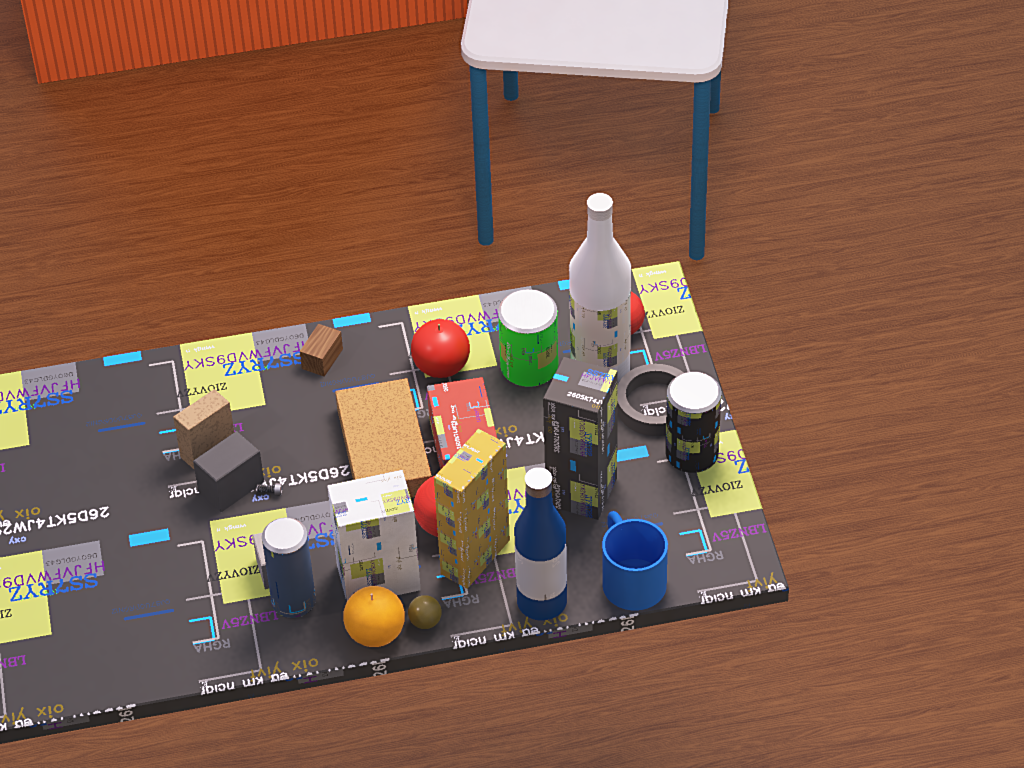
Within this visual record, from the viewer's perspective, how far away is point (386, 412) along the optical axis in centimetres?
349.7

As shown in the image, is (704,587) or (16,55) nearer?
(704,587)

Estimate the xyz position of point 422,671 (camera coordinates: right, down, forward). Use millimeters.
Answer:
(-142, 455, 4434)

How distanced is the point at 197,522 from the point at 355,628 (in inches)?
11.35

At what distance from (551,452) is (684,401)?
174mm

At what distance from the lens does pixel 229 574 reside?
3383 millimetres

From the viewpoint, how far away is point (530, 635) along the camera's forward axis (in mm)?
3316

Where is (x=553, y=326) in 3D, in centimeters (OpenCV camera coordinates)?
(5.2, -7.2, 350.2)

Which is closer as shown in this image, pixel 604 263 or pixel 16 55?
pixel 604 263

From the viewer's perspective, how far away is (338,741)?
435.1 cm

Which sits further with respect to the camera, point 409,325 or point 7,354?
point 7,354

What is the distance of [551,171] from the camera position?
16.934ft

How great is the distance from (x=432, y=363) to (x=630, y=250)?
60.46 inches

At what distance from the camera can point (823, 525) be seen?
4.605 metres

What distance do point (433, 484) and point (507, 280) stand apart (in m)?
1.638

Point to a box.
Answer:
(203, 426)

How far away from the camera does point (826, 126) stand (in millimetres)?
5221

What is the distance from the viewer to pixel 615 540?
3.337m
